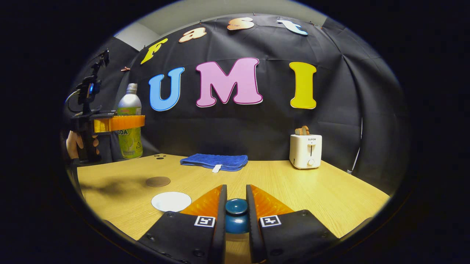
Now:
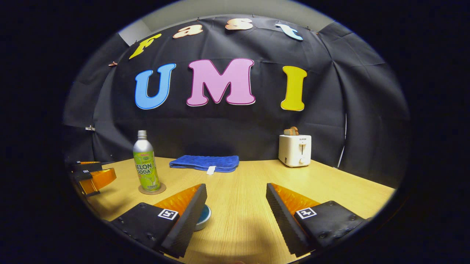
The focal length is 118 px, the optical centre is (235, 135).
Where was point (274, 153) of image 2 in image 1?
[285, 153]
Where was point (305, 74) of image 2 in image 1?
[314, 69]
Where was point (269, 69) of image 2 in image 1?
[275, 66]
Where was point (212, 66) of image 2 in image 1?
[217, 68]
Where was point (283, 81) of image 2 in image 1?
[291, 78]
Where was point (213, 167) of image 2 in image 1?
[219, 165]
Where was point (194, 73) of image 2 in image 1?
[201, 76]
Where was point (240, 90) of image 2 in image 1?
[247, 89]
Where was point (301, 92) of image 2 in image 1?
[312, 89]
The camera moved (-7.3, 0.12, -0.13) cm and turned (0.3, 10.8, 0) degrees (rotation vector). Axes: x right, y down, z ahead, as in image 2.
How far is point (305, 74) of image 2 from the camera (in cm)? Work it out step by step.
In image 1: (314, 69)
Lens distortion: too large to triangulate
Depth ≈ 54.9 cm
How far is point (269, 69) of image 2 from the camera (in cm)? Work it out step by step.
In image 1: (275, 66)
Lens distortion: too large to triangulate
Depth ≈ 56.3 cm
